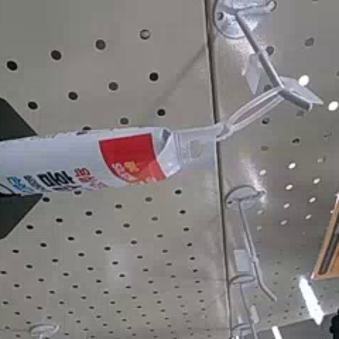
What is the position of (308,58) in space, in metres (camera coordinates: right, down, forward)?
(0.100, -0.080, 0.221)

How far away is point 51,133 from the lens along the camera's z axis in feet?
0.748

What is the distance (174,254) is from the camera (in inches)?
13.86

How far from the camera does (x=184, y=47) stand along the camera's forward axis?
0.666 ft

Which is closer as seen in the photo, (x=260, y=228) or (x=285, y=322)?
(x=260, y=228)

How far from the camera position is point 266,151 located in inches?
10.75

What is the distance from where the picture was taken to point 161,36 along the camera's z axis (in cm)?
19.6

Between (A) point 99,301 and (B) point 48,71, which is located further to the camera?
(A) point 99,301

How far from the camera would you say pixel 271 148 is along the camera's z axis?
0.272 m

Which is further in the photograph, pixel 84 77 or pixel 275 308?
pixel 275 308

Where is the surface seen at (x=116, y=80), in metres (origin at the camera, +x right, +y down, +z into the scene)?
(-0.036, -0.062, 0.210)

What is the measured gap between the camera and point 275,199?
1.042ft

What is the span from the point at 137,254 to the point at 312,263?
9.82 inches

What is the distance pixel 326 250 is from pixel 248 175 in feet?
0.298

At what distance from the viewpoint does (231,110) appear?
240 mm

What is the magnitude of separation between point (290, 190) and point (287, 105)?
0.103 meters

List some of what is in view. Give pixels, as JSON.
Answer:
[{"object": "red glue tube", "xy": [99, 160]}, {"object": "hook", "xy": [268, 71]}]

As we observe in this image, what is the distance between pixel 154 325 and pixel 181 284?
11.9cm
